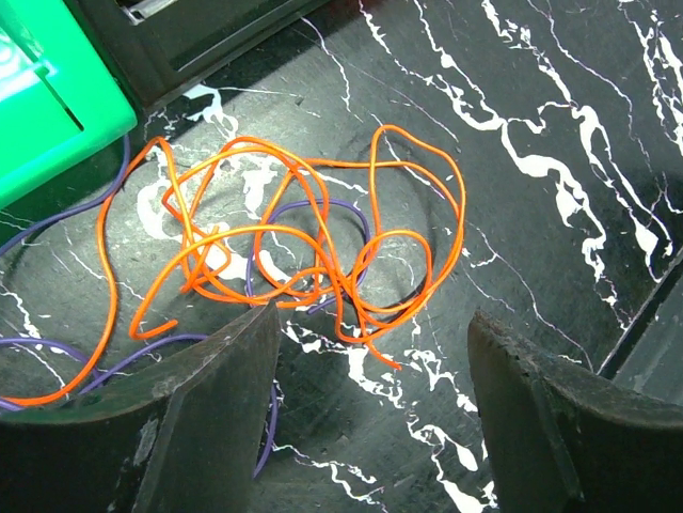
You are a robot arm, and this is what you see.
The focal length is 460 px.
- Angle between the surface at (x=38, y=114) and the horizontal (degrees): 44 deg
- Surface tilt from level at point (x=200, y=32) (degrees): 48 deg
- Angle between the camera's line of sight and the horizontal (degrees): 72 deg
